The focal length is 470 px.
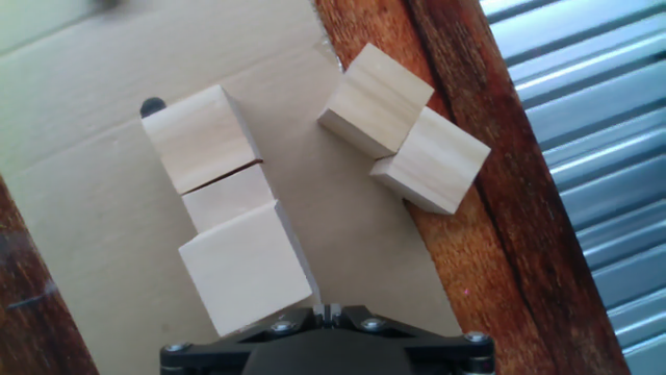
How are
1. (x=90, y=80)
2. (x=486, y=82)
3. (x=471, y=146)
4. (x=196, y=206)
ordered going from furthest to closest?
1. (x=486, y=82)
2. (x=90, y=80)
3. (x=471, y=146)
4. (x=196, y=206)

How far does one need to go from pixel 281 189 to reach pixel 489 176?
183 millimetres

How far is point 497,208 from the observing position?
0.42m

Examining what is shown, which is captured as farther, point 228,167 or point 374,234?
point 374,234

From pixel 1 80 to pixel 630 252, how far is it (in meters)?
0.56

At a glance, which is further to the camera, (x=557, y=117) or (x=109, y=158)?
(x=557, y=117)

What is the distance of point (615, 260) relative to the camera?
0.43 meters

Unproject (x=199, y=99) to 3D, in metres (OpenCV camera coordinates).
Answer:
(-0.096, -0.059, 0.330)

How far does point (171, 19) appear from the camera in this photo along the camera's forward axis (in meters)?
0.38

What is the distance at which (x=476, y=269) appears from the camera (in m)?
0.42

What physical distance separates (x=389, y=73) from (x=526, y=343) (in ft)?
0.89

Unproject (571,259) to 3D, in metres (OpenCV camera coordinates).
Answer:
(0.212, 0.069, 0.424)

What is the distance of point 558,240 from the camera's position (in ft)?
1.39

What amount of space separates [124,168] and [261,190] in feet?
0.43

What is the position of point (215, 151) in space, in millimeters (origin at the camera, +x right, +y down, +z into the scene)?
(-85, -22, 332)

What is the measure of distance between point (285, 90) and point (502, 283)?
0.26 meters

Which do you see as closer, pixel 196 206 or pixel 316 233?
pixel 196 206

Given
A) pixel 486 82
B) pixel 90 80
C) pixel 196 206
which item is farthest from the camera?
pixel 486 82

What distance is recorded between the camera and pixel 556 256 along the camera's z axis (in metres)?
0.42

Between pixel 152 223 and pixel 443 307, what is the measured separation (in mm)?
259

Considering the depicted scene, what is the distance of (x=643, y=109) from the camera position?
0.42m

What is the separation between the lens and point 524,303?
16.61 inches

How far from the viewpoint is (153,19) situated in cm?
38.3
